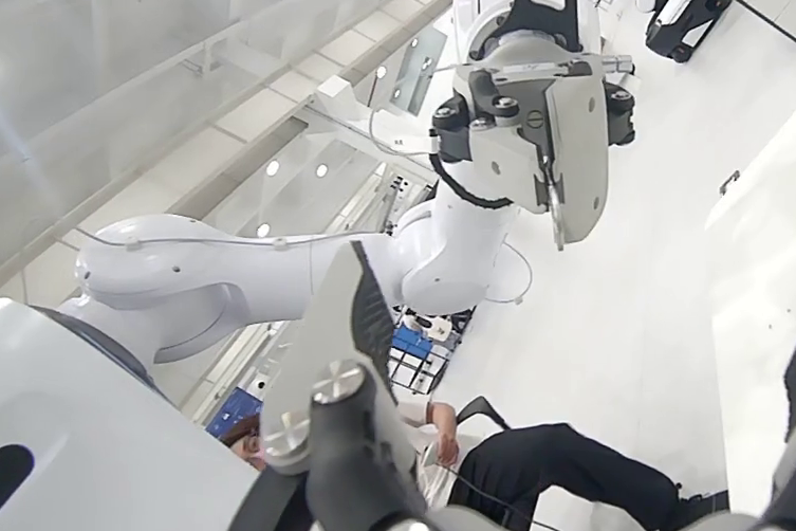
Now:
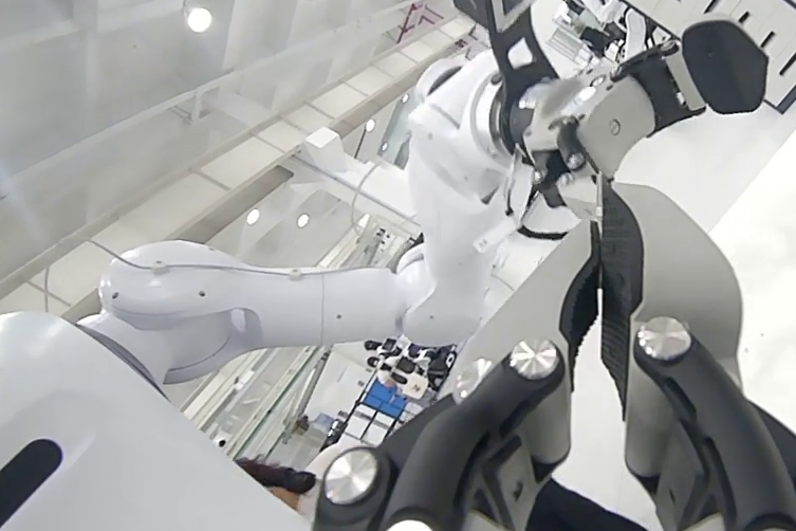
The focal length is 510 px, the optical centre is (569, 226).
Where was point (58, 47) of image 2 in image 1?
[60, 7]
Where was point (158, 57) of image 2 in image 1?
[161, 12]
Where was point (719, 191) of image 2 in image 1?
[740, 139]
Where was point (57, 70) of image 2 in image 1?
[61, 31]
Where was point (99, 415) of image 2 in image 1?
[73, 410]
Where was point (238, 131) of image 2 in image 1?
[250, 83]
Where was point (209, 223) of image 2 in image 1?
[229, 177]
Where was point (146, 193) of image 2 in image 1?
[163, 151]
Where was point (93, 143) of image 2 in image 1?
[106, 103]
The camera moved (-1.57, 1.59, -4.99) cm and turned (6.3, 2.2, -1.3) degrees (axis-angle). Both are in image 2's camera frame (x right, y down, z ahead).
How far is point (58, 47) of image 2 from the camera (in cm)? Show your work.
Same point in image 1: (60, 7)
Lens distortion: too large to triangulate
Depth ≈ 269.2 cm
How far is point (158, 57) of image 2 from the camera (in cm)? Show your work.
Same point in image 1: (161, 12)
Lens distortion: too large to triangulate
Depth ≈ 332.5 cm
